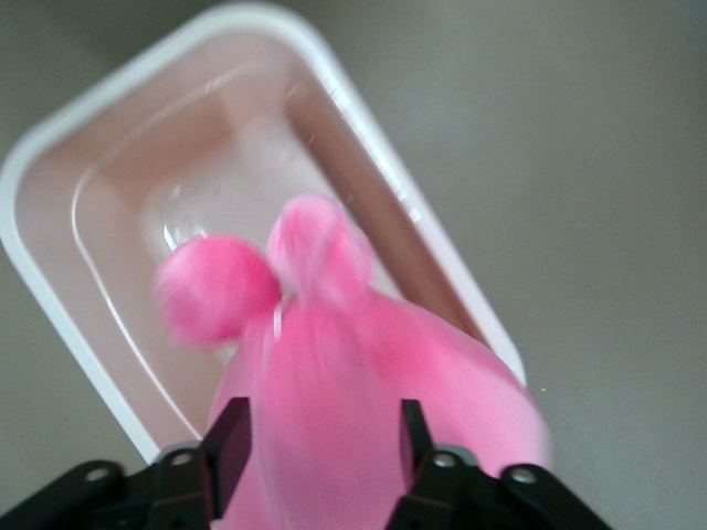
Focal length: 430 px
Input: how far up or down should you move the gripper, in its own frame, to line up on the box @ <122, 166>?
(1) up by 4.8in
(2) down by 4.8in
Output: 1
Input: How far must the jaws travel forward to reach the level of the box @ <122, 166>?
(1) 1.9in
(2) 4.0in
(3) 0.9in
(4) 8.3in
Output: 4
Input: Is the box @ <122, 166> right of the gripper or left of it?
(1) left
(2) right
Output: 1
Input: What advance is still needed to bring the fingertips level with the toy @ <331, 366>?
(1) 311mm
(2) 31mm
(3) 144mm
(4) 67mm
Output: 2
